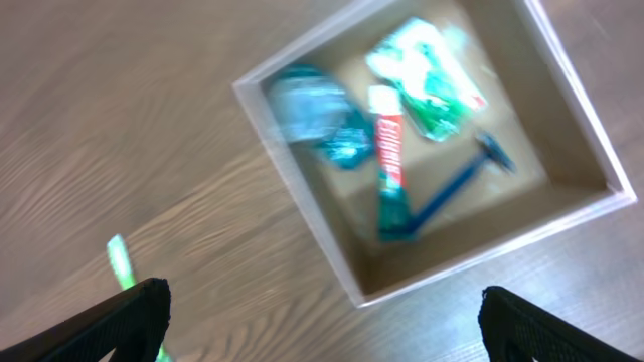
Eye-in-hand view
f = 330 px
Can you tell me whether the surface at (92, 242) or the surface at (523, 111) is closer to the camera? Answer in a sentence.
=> Of the surface at (92, 242) and the surface at (523, 111), the camera is closer to the surface at (523, 111).
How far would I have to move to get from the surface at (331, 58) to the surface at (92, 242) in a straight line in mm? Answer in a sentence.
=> The Euclidean distance from the surface at (331, 58) to the surface at (92, 242) measures 369 mm.
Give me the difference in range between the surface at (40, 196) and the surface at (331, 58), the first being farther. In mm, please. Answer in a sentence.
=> The offset in depth of the surface at (40, 196) relative to the surface at (331, 58) is 146 mm.
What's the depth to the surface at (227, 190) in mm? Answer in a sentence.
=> From the lens, the surface at (227, 190) is about 357 mm away.
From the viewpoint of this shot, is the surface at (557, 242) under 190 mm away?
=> No
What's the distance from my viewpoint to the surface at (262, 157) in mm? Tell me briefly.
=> The depth of the surface at (262, 157) is 345 mm.
